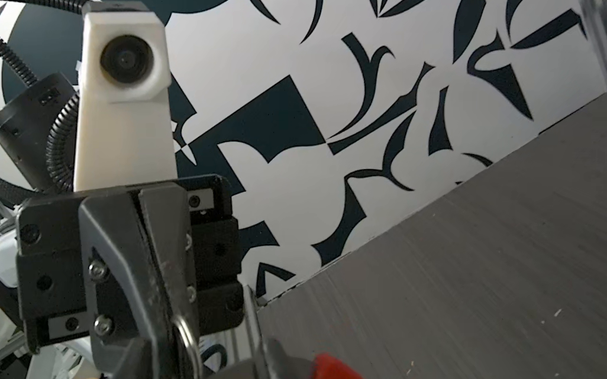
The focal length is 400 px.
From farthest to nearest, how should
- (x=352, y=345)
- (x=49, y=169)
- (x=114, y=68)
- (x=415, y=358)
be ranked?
1. (x=352, y=345)
2. (x=415, y=358)
3. (x=49, y=169)
4. (x=114, y=68)

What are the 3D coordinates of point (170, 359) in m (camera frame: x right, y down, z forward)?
(-0.035, 0.041, 0.105)

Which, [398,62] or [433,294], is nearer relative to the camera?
[433,294]

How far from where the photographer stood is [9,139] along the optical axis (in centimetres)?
20.0

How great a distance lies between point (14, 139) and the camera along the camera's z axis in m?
0.200

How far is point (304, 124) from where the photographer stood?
27.77 inches

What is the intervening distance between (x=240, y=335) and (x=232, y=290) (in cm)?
33.1

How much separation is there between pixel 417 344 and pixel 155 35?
512 mm

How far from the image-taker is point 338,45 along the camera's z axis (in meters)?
0.669

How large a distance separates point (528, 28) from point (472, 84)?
11.9 centimetres

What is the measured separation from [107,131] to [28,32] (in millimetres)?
530

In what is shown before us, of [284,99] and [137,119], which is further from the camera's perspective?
[284,99]

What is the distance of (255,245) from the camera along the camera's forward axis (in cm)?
76.9

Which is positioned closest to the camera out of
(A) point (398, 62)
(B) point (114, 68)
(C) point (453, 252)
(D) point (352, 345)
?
(B) point (114, 68)

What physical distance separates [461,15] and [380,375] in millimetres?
531

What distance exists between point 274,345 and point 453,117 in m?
0.752

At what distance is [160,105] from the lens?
0.545 ft

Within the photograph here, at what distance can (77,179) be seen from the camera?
6.67 inches

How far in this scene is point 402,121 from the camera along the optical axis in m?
0.754

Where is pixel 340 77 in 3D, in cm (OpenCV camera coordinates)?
(5.8, -18.0, 69.1)

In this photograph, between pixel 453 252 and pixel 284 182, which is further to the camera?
pixel 284 182

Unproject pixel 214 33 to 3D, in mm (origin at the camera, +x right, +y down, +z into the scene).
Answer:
(-142, -234, 602)

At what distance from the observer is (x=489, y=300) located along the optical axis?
570 mm
